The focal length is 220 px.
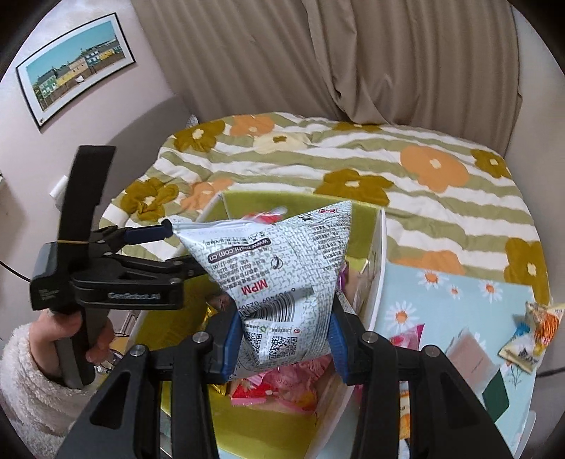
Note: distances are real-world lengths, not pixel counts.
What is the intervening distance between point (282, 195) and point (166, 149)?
3.151 feet

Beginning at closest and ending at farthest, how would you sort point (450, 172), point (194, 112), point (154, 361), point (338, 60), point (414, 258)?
1. point (154, 361)
2. point (414, 258)
3. point (450, 172)
4. point (338, 60)
5. point (194, 112)

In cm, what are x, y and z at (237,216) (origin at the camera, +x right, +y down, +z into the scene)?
(-7.4, -3.9, 35.2)

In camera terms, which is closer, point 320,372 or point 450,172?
point 320,372

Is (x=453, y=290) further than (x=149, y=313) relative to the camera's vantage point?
Yes

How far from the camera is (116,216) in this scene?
706 mm

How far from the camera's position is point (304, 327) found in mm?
96

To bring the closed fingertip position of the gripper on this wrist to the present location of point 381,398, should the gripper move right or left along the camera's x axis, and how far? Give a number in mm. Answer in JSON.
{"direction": "right", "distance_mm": 28}

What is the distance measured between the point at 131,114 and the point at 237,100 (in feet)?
2.244

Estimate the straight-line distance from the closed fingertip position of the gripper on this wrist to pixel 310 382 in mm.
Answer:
157

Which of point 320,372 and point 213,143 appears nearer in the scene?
point 320,372

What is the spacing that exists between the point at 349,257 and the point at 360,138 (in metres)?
0.709

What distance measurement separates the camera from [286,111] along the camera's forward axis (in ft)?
3.879

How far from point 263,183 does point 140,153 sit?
2.577ft

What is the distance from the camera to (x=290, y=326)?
0.095 m

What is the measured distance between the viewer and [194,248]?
101 millimetres

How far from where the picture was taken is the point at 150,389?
0.171ft

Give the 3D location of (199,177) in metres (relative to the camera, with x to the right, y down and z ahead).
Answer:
(-0.395, -0.299, 0.948)

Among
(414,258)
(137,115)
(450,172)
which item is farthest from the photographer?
(137,115)

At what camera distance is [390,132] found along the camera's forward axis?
0.842 meters

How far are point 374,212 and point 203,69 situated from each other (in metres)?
1.401

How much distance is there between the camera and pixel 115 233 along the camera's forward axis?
17.4 cm

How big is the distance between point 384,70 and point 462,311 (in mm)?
1089

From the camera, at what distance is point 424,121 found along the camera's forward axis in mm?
882

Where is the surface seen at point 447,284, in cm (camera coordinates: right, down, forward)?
(27.5, 7.4, 27.8)

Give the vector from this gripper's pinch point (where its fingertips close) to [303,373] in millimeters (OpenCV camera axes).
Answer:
(23, 115, 84)

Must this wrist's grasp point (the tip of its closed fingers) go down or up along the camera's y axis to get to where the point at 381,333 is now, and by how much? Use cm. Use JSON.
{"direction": "down", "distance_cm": 9.4}
